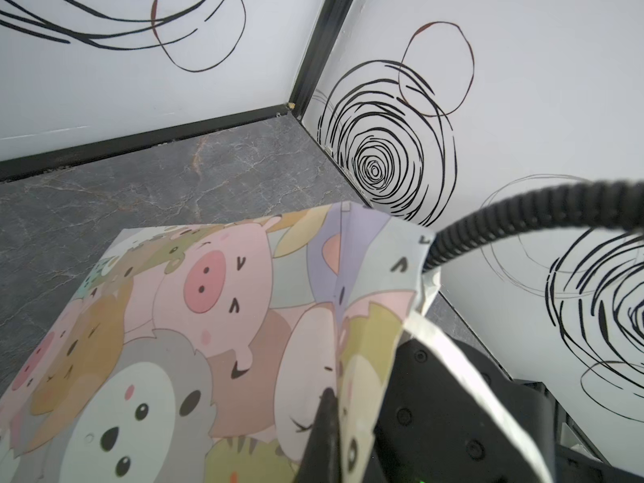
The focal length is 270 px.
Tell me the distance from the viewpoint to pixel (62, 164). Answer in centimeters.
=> 34
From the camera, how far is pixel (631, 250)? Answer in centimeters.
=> 34
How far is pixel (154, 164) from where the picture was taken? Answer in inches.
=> 15
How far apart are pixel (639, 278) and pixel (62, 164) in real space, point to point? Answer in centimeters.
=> 75
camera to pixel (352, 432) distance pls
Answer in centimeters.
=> 7
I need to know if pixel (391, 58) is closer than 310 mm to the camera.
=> No
